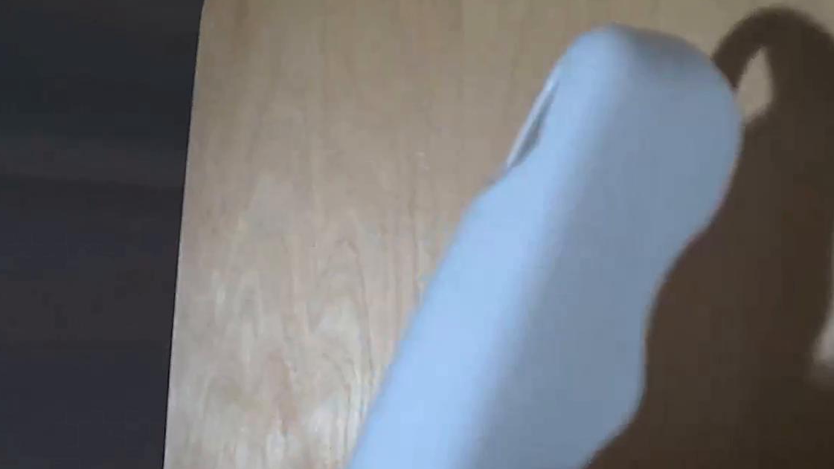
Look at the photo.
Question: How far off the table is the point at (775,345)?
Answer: ~0.000 m

